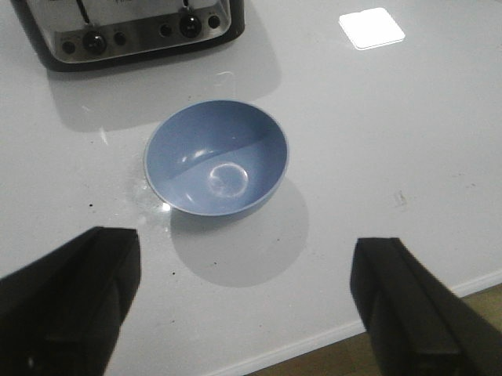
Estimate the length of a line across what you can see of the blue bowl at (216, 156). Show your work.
True size ≈ 13.2 cm
Opposite edges: (144, 158), (287, 158)
Apparent size = 287 - 144 = 143 px
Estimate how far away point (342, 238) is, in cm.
36.5
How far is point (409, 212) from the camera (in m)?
0.378
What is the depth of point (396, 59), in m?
0.503
